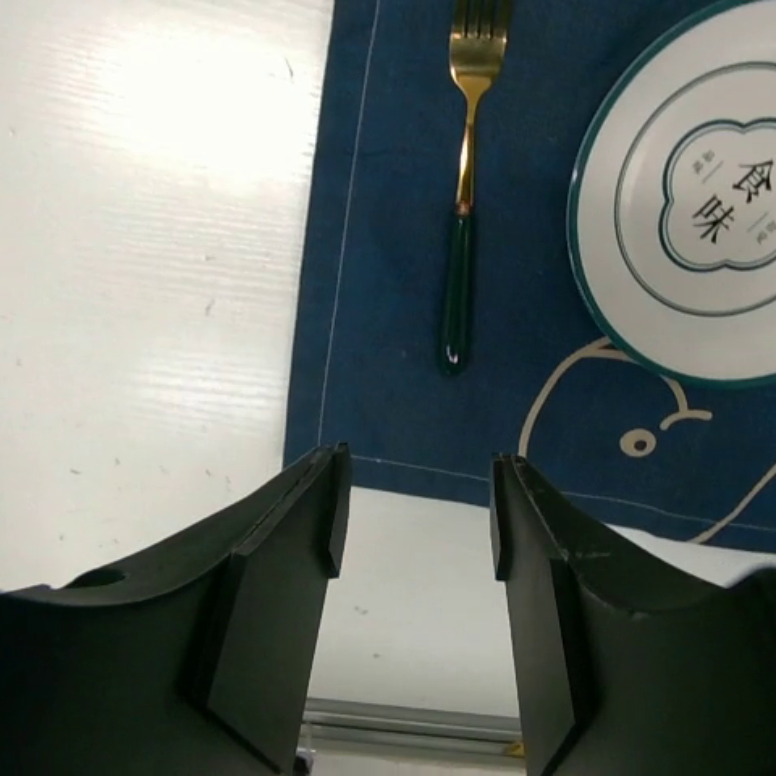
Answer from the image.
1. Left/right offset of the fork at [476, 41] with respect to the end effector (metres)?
right: 0.02
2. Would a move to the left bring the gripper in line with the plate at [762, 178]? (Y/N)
N
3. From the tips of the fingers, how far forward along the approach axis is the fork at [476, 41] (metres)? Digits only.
0.21
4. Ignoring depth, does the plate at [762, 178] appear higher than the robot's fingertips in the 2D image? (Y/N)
Y
